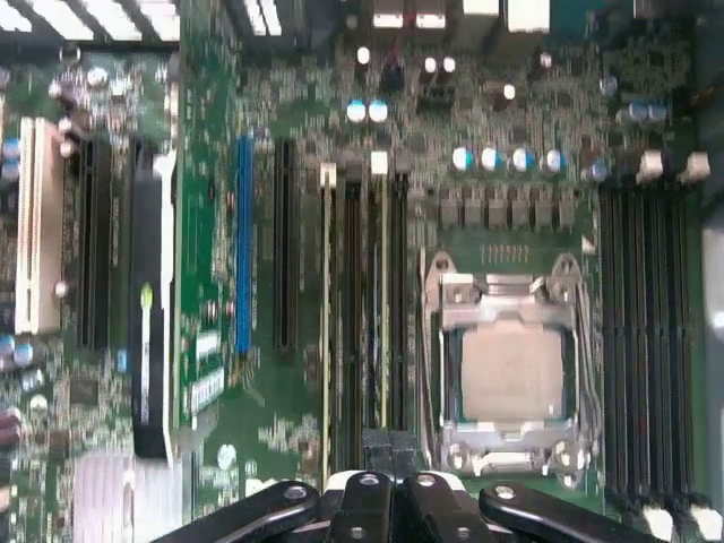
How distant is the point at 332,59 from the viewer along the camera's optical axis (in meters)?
0.199

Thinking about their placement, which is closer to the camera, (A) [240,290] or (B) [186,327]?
(B) [186,327]

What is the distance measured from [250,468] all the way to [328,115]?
15.7 cm

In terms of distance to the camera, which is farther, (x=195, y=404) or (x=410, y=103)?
(x=410, y=103)

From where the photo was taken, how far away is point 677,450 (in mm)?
194

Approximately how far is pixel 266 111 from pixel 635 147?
16.7 centimetres

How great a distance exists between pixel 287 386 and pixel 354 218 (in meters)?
0.078

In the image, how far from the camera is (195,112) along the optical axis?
0.439ft

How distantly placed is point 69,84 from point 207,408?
157 millimetres

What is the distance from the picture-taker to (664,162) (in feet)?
0.612

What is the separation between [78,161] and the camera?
192mm

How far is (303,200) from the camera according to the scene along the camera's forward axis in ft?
0.642

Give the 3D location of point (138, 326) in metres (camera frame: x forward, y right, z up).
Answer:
(0.124, -0.062, -0.013)

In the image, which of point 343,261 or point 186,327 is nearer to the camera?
point 186,327

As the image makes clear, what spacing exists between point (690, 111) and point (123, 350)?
274 mm

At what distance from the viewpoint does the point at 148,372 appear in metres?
0.123

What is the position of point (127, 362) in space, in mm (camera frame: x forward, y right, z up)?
(182, -95, -35)

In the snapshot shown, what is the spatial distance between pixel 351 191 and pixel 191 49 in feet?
0.267

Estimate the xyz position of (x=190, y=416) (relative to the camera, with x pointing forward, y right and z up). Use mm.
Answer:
(135, -51, -42)

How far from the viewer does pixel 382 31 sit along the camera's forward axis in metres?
0.189

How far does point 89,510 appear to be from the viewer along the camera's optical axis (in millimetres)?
177
